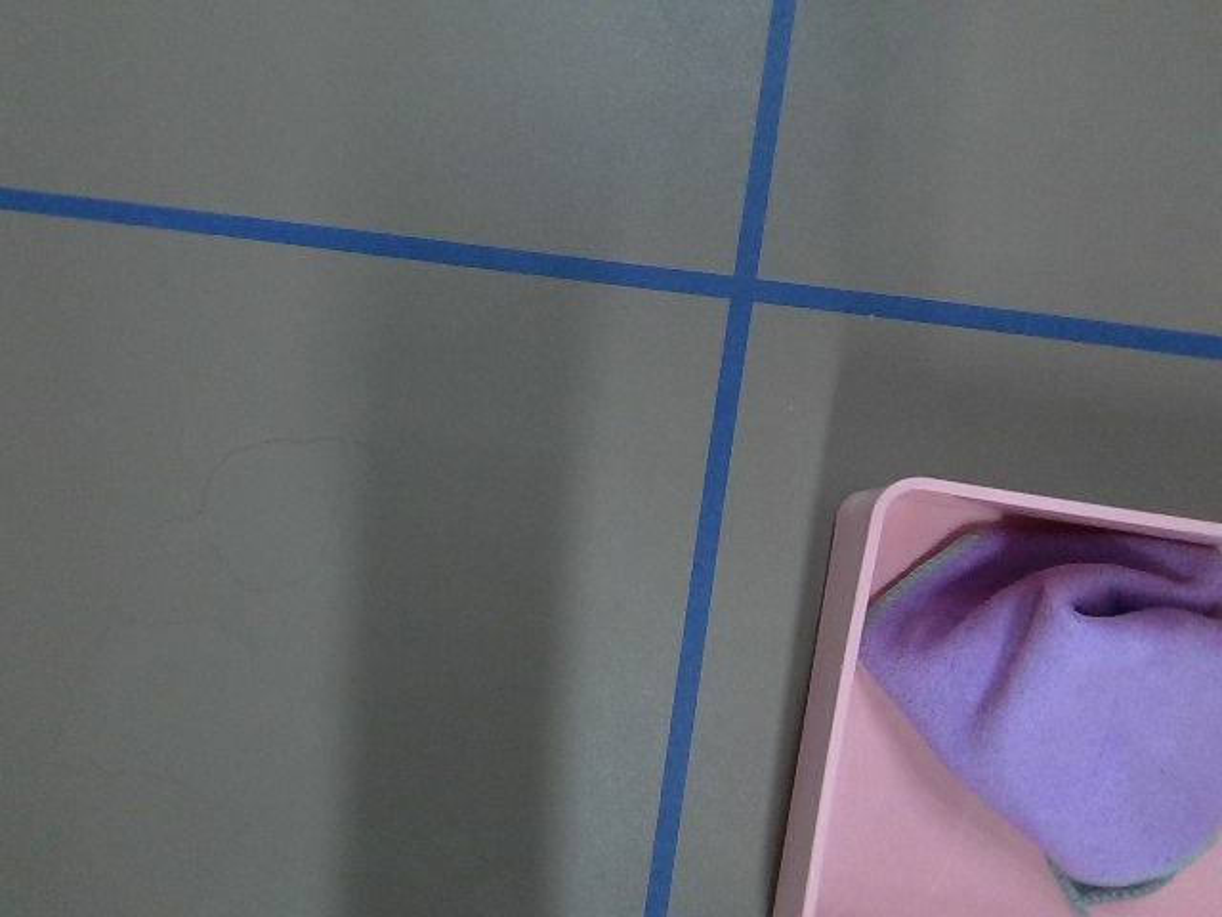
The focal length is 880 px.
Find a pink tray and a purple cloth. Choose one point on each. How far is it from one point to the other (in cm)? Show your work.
Pink tray: at (888, 839), depth ≈ 38.4 cm
Purple cloth: at (1051, 658), depth ≈ 31.2 cm
Difference in the image plane ≈ 10.2 cm
Depth difference = 38.4 - 31.2 = 7.2 cm
Total distance = sqrt(difference in the image plane^2 + depth difference^2) = sqrt(10.2^2 + 7.2^2) = 12.5 cm
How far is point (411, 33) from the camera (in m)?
0.393
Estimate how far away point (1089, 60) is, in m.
0.376
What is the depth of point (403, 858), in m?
0.399
